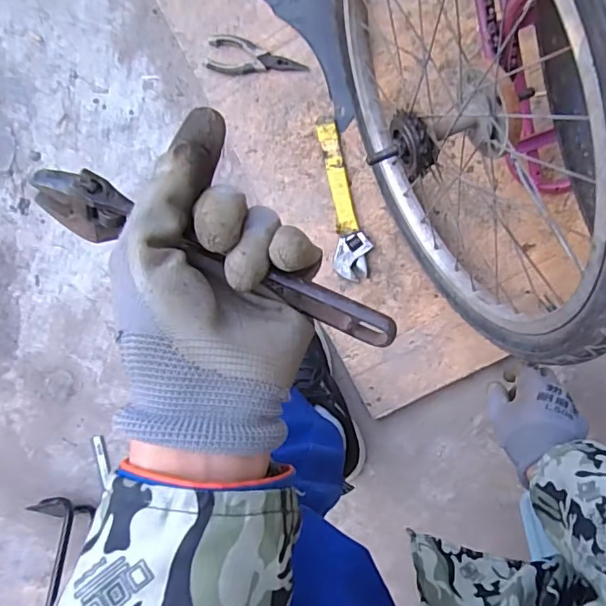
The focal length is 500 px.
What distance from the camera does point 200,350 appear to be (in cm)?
20.5

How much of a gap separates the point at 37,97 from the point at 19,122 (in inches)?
2.06

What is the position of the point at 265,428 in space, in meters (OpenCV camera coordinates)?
(-0.016, 0.054, 0.213)

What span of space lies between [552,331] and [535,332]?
0.034 m

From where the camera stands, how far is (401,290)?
27.62 inches

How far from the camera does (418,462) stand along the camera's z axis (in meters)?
0.714

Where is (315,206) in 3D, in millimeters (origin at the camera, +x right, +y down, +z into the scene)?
(20, -141, 729)

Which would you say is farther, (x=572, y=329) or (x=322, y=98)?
(x=322, y=98)

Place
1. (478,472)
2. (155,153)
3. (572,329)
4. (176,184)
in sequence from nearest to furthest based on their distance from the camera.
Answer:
(176,184)
(572,329)
(478,472)
(155,153)

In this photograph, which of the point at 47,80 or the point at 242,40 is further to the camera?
the point at 47,80

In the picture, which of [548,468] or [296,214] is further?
[296,214]

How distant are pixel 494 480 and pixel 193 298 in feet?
2.041

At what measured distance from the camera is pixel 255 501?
20.5 cm

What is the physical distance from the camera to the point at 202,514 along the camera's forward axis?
0.194 meters

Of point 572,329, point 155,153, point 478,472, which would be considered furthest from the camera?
point 155,153

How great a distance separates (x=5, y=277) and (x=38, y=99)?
302 millimetres

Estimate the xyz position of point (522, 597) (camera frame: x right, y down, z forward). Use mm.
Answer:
(181, 242, 395)

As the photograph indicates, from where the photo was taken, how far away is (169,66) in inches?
31.81

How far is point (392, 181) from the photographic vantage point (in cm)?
65.3

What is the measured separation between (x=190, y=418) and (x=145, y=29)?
0.808 meters

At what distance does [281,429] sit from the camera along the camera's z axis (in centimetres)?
22.0

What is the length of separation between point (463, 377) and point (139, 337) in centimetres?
56.4

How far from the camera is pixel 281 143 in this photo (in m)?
0.744
